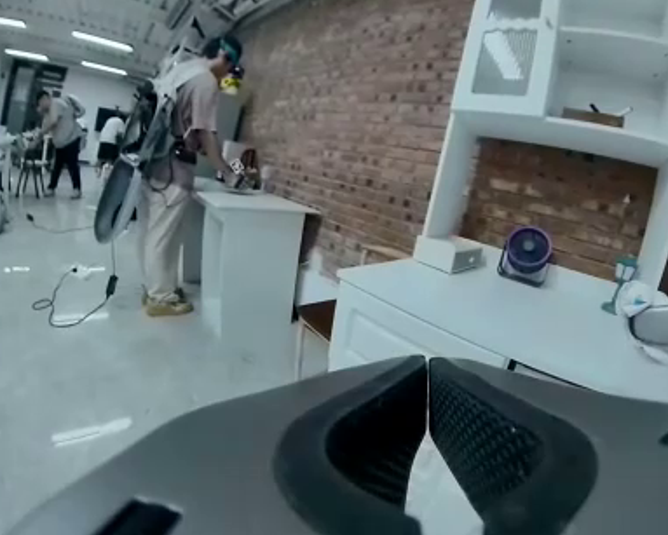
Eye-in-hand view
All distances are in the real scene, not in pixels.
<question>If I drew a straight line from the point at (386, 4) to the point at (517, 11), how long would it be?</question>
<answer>Just about 1.094 meters.</answer>
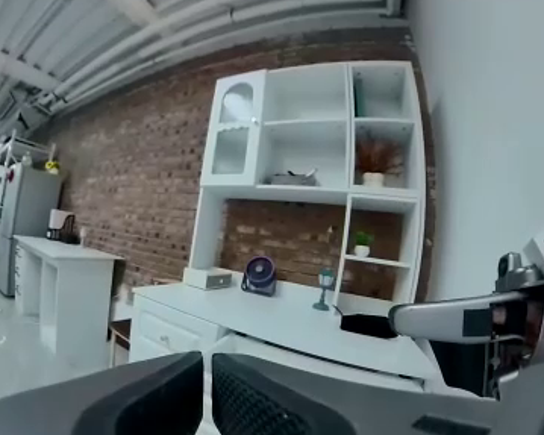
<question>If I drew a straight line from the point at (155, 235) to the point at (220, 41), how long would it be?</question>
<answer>Just about 1.647 meters.</answer>
